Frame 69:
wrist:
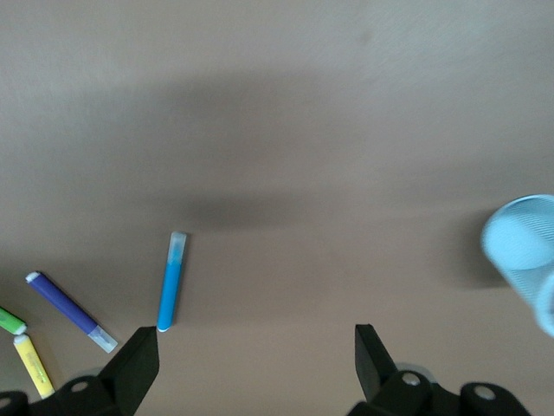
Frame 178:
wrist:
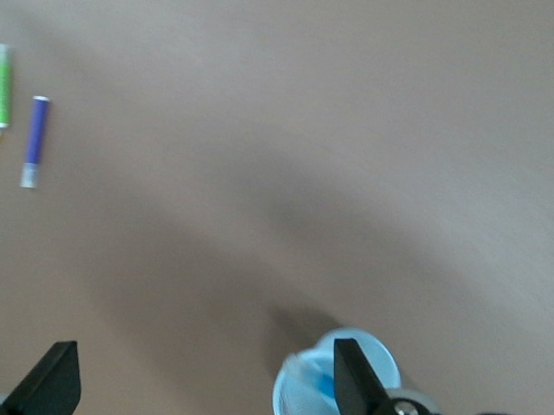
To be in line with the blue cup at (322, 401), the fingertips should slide 9.3 cm to the right.
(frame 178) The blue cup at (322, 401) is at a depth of 39.4 cm.
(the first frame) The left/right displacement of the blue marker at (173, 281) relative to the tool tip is 10.5 cm to the left.
